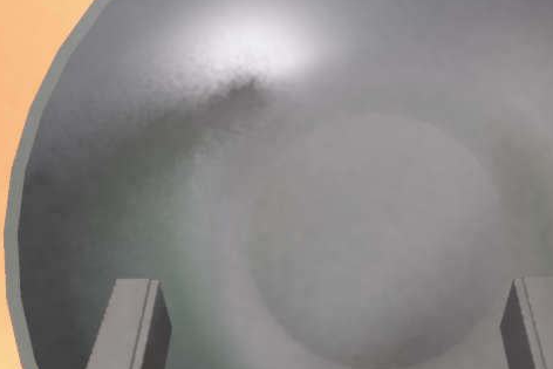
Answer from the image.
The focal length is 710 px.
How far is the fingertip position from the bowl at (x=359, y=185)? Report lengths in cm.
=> 5.8
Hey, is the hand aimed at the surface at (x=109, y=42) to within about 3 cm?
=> No.
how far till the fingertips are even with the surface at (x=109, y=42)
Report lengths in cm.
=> 5.6
